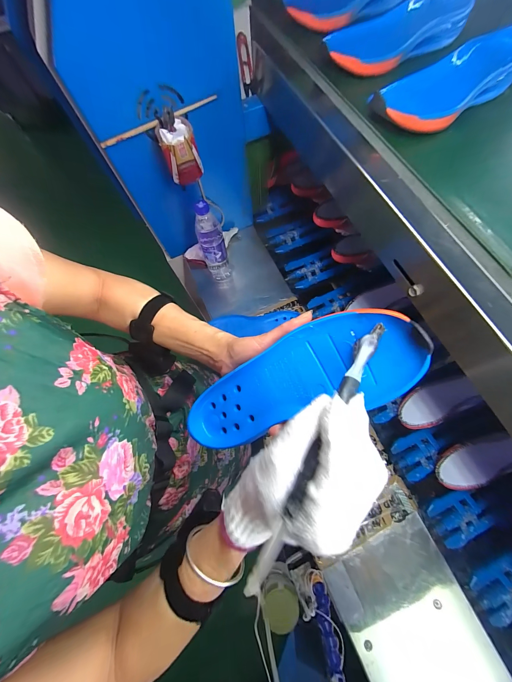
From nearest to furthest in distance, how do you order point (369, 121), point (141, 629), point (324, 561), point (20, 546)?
point (20, 546) → point (141, 629) → point (369, 121) → point (324, 561)

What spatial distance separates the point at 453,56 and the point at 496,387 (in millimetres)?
598

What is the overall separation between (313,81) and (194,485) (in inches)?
26.92

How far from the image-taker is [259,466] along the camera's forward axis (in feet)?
0.680

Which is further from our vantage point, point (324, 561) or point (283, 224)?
point (283, 224)

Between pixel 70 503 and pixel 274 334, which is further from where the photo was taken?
pixel 274 334

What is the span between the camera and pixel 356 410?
7.64 inches

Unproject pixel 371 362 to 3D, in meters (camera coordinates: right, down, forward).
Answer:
(0.106, 0.019, 0.235)

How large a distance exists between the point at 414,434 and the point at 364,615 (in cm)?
36.8

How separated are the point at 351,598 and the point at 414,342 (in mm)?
581

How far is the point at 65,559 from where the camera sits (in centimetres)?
17.0

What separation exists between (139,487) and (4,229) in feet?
0.787

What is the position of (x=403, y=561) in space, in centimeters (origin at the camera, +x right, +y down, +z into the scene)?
(30.0, 44.9, 52.3)

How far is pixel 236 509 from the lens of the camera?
0.219m

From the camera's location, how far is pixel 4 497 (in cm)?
15.4

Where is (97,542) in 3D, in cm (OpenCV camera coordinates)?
(-11.6, 14.8, 18.8)

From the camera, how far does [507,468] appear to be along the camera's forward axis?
531 millimetres

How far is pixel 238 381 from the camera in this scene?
29.5 cm

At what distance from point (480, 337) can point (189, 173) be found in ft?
2.391

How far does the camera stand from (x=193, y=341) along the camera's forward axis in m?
0.333

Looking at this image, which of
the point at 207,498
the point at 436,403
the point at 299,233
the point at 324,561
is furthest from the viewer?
the point at 299,233

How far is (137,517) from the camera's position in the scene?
0.805 ft

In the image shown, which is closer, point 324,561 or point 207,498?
point 207,498
